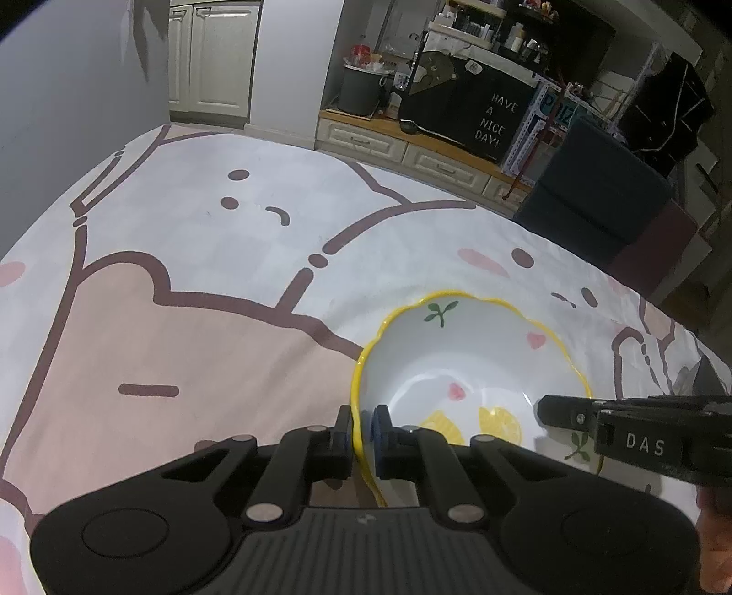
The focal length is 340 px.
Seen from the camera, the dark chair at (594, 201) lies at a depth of 77.2 centimetres.
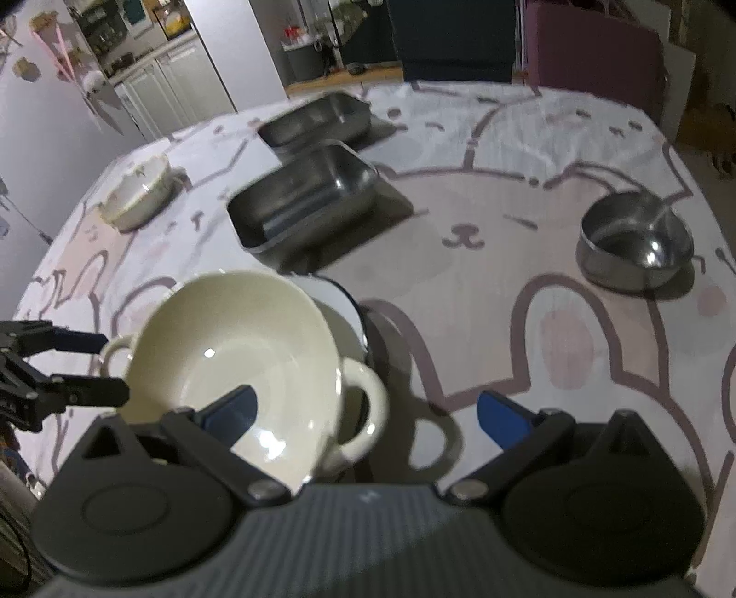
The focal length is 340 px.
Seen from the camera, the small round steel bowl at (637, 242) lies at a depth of 22.7 centimetres.
